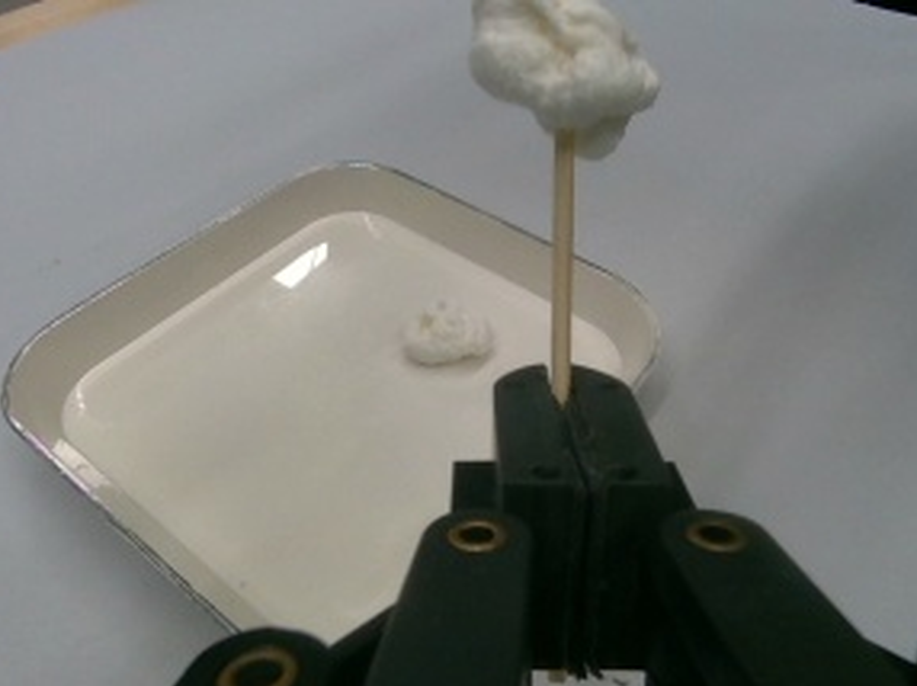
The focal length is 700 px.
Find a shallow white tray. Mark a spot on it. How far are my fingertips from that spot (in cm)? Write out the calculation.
Where the fingertips would meet: at (547, 424), depth ≈ 11.2 cm
Shallow white tray: at (222, 395), depth ≈ 20.9 cm
Ahead = object depth - fingertip depth = 20.9 - 11.2 = 9.7 cm
Right of the fingertips ≈ -8.9 cm
Down from the fingertips ≈ -0.3 cm
Total distance = √(ahead² + right² + down²) = √(9.7² + (-8.9)² + (-0.3)²) = 13.2 cm
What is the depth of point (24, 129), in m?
0.306
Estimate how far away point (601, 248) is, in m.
0.261
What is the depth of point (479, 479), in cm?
9.1
